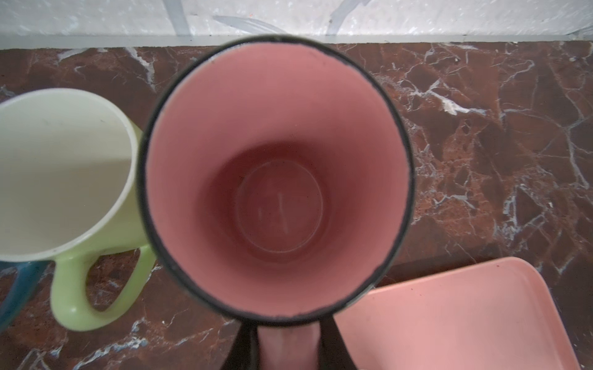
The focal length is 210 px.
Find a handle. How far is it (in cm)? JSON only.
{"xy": [75, 314], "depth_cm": 9.9}
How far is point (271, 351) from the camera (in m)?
0.061
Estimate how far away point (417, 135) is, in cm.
26.0
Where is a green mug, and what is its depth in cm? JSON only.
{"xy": [69, 137], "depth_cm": 13.2}
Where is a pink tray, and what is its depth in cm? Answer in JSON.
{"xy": [472, 318], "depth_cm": 20.9}
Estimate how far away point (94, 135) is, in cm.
13.9
